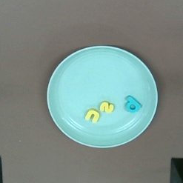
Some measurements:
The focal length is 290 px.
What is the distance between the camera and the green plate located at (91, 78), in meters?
0.524
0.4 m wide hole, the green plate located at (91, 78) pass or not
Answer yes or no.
yes
